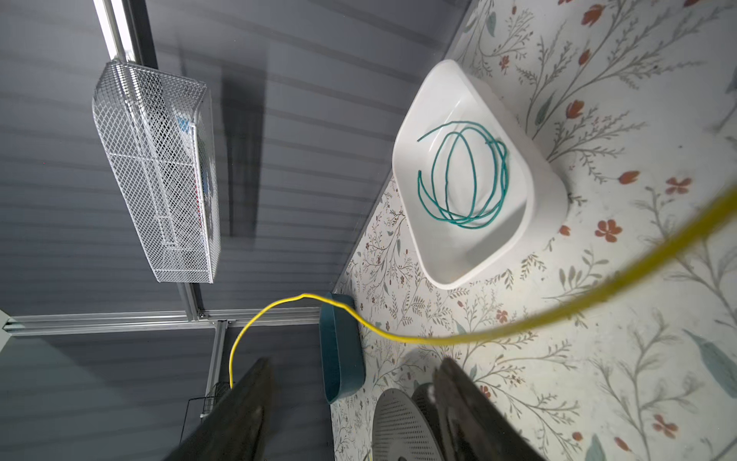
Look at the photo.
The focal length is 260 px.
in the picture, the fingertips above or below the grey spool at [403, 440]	above
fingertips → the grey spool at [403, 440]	0.323m
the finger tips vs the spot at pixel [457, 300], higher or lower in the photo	lower
